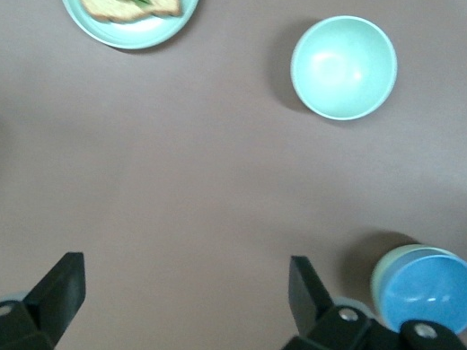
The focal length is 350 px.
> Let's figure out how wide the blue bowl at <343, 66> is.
~13.7 centimetres.
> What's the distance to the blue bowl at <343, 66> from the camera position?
~49.5 centimetres.
